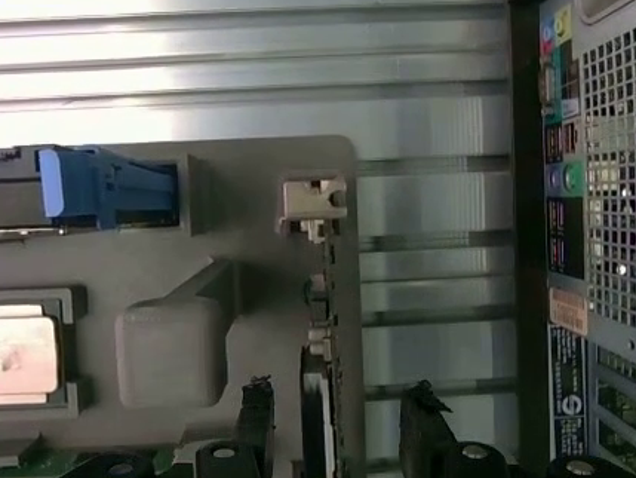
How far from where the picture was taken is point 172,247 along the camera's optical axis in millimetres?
298

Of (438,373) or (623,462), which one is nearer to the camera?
(623,462)

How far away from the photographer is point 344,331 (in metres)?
0.306

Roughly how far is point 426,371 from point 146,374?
18.9 centimetres

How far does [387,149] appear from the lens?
30.5 centimetres

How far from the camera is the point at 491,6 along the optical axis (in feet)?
0.985

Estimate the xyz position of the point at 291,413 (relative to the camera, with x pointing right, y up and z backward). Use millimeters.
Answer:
(-14, -91, -307)

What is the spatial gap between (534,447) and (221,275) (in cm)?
18.5

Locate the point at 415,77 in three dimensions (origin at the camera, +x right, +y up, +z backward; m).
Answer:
(0.051, 0.084, -0.302)

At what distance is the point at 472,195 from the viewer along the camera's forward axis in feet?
1.007

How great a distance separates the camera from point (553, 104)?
0.899 feet

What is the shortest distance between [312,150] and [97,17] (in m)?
0.131

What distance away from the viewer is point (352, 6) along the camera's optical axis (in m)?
0.299

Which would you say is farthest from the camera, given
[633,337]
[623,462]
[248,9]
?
[248,9]

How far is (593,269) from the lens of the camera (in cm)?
24.8

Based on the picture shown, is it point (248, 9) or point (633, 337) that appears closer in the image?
point (633, 337)

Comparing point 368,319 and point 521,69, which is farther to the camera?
point 368,319

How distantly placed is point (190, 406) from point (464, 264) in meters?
0.188

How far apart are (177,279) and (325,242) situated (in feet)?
0.353

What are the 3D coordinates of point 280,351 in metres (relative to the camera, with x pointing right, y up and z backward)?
(-0.019, -0.058, -0.305)

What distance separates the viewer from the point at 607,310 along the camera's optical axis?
0.241 metres

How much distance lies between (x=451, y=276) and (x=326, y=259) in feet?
0.347

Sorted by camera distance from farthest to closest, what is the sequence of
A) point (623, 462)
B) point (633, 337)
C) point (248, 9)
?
1. point (248, 9)
2. point (623, 462)
3. point (633, 337)
